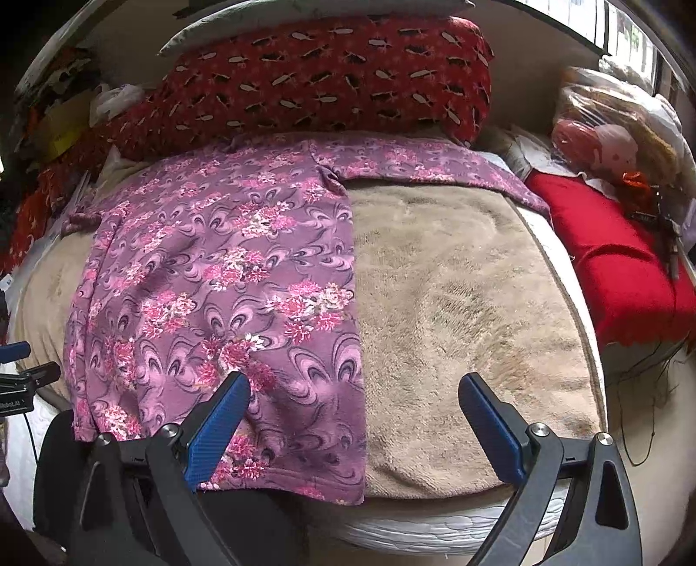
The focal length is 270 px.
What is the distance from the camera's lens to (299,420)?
0.160 meters

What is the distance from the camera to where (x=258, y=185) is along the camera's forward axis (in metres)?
0.315

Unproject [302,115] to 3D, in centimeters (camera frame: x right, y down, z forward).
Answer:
(-11.1, -40.0, 49.3)

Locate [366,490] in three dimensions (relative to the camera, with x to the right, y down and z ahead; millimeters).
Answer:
(10, 132, 145)

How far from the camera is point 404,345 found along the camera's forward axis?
0.636ft

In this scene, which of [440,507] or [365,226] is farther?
[365,226]

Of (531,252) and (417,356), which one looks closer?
(417,356)

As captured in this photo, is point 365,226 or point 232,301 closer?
point 232,301

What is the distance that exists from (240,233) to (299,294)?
0.337ft

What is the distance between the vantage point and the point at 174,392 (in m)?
0.158

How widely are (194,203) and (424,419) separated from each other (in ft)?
1.103

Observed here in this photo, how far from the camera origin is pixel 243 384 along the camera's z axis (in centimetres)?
10.2

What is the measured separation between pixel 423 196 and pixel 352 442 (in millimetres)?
280

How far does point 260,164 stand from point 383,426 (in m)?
0.375

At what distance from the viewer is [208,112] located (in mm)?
465

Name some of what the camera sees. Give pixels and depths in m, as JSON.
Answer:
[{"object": "beige blanket", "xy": [470, 314], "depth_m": 0.204}]

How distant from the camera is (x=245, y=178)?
32.6cm

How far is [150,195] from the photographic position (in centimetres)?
31.1
